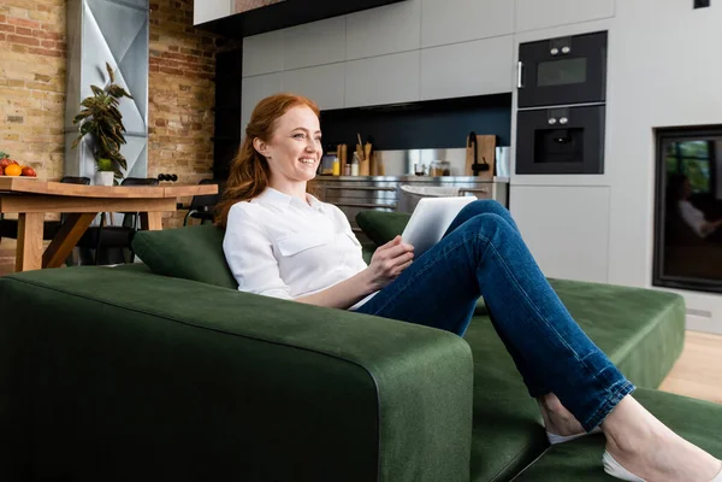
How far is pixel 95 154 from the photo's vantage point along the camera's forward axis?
5914 millimetres

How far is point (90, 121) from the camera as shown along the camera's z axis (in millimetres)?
5773

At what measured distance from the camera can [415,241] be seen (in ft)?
4.73

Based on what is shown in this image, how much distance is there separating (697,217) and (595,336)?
7.88ft

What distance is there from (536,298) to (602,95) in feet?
10.9

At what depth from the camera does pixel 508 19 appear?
4.41 metres

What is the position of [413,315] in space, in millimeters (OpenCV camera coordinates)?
(108, 153, 1296)

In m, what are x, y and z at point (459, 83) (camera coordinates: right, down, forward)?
(0.74, -1.19, 4.74)

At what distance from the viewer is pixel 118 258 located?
14.9 ft

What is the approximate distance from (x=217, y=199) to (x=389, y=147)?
1644 mm

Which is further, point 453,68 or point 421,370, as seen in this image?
point 453,68

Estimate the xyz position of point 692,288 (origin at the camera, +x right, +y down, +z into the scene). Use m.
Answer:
(1.98, 0.28, 3.75)

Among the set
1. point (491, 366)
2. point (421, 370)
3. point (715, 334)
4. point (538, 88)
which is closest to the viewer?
point (421, 370)

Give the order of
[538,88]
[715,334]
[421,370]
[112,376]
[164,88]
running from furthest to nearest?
[164,88]
[538,88]
[715,334]
[112,376]
[421,370]

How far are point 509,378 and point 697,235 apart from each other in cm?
283

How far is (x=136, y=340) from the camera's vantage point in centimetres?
110

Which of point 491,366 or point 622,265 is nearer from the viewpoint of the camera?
point 491,366

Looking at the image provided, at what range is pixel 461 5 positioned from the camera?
15.4 ft

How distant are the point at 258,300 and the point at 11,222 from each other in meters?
3.81

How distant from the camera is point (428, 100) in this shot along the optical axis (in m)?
5.00

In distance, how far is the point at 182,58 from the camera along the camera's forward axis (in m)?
6.89

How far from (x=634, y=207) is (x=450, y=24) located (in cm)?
196
